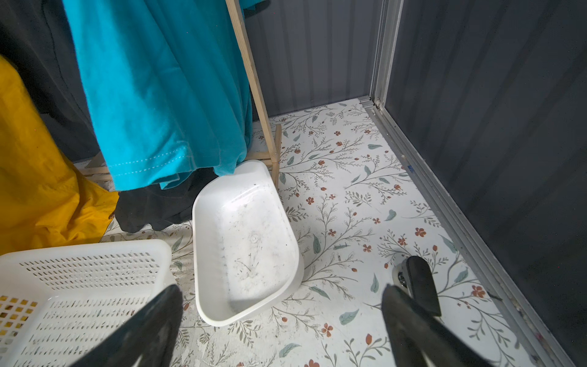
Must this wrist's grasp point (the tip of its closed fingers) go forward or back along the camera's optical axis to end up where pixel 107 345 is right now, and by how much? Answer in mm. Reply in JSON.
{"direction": "back", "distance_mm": 33}

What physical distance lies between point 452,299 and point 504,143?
221mm

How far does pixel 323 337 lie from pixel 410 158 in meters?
0.412

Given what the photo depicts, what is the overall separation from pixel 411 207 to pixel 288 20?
1.632ft

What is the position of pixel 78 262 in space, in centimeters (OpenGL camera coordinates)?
(-35.3, -13.2, -35.1)

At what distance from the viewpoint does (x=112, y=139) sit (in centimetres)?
13.6

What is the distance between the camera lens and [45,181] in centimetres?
43.1

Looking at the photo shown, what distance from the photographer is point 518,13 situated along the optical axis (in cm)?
25.0

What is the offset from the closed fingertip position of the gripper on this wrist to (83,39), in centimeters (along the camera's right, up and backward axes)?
(-11.5, 12.5, -2.1)

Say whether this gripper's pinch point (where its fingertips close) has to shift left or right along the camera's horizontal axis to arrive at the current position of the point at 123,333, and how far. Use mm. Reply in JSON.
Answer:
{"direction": "left", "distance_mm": 53}

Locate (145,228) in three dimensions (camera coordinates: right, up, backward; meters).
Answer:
(-0.317, -0.104, -0.468)

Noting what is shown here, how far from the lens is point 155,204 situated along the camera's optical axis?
45.6 cm

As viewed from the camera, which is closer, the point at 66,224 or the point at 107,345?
the point at 107,345

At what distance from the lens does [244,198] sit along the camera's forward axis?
0.456 m

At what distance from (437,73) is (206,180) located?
514 mm

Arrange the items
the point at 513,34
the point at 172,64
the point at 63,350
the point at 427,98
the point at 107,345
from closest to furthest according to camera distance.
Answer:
the point at 107,345 → the point at 172,64 → the point at 513,34 → the point at 63,350 → the point at 427,98

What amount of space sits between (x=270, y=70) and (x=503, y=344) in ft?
2.197

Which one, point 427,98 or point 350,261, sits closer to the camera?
point 350,261

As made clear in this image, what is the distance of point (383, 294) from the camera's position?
0.318 feet

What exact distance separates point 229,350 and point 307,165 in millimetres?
359

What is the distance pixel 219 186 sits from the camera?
440 mm

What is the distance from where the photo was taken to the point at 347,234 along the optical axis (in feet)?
1.224

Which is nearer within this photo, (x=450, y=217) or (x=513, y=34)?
(x=513, y=34)

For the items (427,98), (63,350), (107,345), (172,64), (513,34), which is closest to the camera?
(107,345)

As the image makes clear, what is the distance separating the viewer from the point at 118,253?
0.332 metres

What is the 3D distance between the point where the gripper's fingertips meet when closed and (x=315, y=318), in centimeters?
25.4

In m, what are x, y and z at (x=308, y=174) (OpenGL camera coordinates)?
(0.055, 0.012, -0.481)
